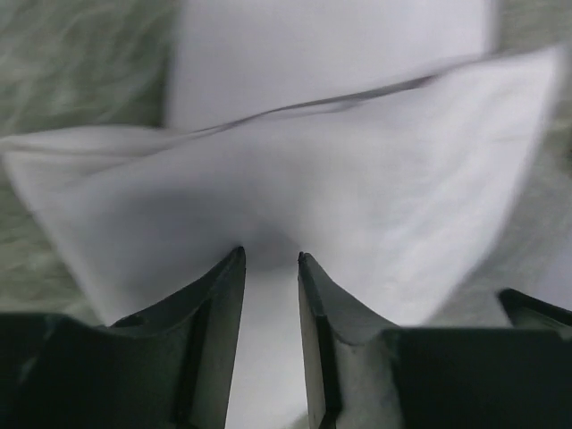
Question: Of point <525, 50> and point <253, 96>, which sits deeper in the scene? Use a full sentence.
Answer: Of point <525, 50> and point <253, 96>, the more remote from the camera is point <525, 50>.

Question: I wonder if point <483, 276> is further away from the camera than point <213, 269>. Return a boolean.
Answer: True

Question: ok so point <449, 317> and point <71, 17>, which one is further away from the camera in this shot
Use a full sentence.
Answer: Comparing point <449, 317> with point <71, 17>, the object at greater depth is point <449, 317>.

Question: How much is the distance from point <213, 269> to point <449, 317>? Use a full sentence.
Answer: The Euclidean distance from point <213, 269> to point <449, 317> measures 375 mm.

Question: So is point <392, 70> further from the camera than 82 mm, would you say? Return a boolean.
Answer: True

